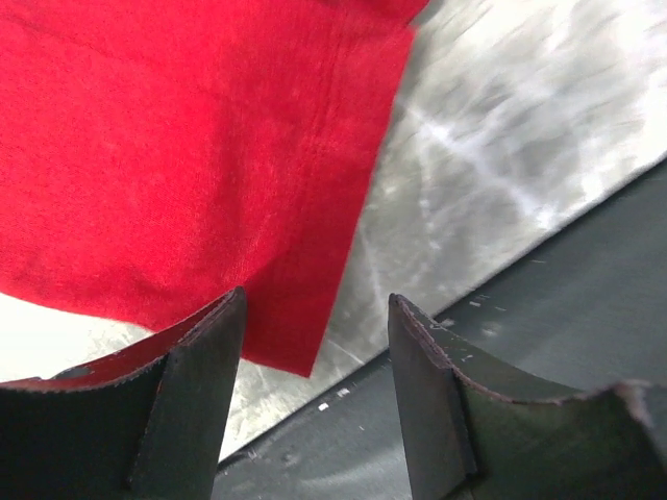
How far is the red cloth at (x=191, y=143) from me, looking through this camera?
14.3 cm
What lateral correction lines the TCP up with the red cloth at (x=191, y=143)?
4.4 cm left
